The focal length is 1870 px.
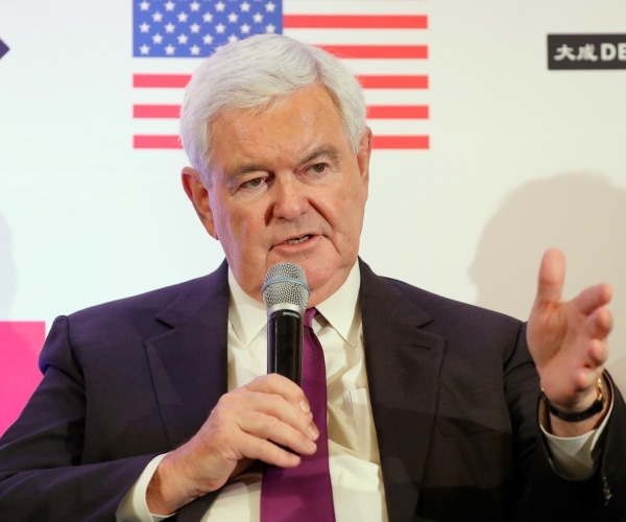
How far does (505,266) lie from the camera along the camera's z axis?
601cm

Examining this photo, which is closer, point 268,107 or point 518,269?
point 268,107

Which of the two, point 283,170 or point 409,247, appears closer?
point 283,170

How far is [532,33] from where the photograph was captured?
611 centimetres

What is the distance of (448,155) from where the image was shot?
6059 millimetres

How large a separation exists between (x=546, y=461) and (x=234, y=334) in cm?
139

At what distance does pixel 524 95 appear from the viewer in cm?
608

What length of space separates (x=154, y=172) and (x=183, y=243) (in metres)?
0.25

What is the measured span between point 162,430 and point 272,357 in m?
1.14

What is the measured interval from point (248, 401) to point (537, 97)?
2.66m

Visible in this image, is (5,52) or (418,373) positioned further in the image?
(5,52)

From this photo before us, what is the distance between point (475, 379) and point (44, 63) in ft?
6.89

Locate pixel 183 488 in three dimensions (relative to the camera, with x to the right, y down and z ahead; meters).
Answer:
(-0.28, 0.50, 4.09)

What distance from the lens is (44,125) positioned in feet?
19.9

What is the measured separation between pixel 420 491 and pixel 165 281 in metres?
1.81

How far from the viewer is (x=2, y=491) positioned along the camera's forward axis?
4.40m

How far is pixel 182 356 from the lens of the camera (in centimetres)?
487

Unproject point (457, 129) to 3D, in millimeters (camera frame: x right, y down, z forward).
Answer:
(469, -425, 6070)

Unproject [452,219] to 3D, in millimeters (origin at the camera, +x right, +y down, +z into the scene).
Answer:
(449, -133, 6027)

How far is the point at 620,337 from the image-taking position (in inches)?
235

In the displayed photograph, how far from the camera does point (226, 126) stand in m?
4.86
